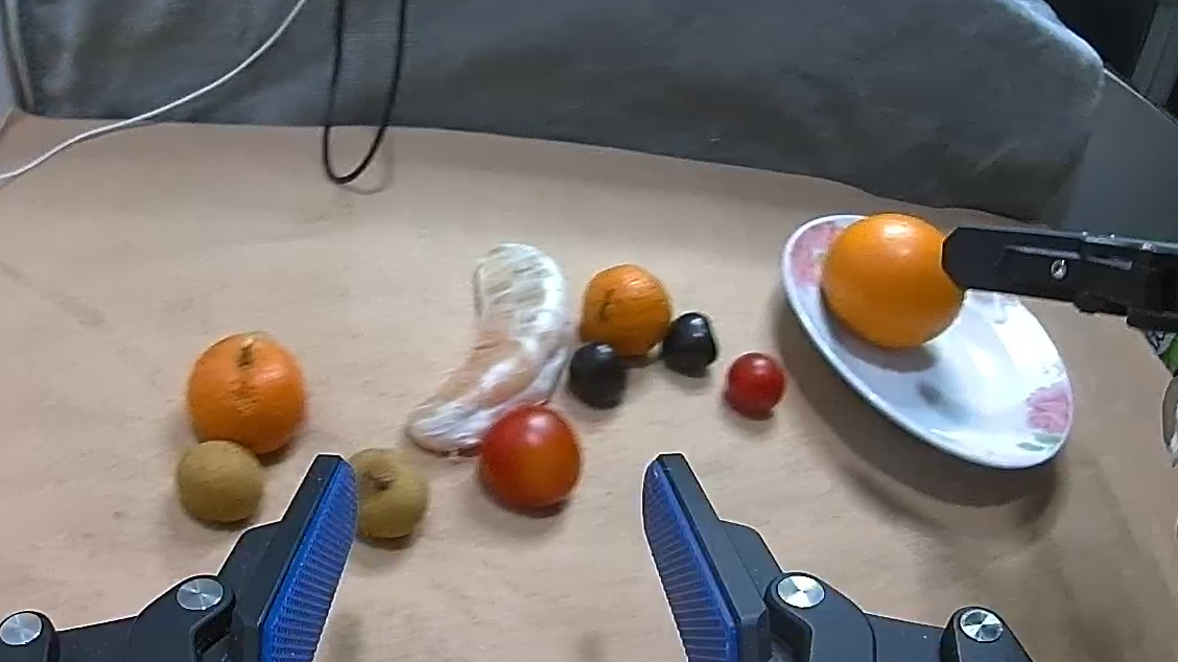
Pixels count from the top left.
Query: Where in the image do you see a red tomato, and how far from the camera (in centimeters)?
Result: 529,455, 19.2 centimeters
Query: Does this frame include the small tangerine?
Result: yes
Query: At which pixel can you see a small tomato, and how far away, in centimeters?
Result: 756,382, 23.7 centimeters
